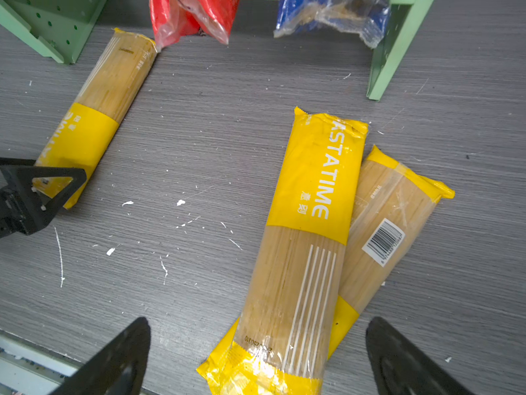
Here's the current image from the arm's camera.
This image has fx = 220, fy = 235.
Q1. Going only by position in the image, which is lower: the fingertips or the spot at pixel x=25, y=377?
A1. The spot at pixel x=25, y=377 is lower in the image.

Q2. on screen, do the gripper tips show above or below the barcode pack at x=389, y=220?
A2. The gripper tips appear below the barcode pack at x=389, y=220 in the image.

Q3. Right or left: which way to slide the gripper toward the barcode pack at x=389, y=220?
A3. For alignment with the barcode pack at x=389, y=220, the direction of travel is right.

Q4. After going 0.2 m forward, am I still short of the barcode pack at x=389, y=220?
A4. nope

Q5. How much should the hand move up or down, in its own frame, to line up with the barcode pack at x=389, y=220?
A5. For the arm to point straight at the barcode pack at x=389, y=220, its up/down shift in the gripper frame is 0.027 m down.

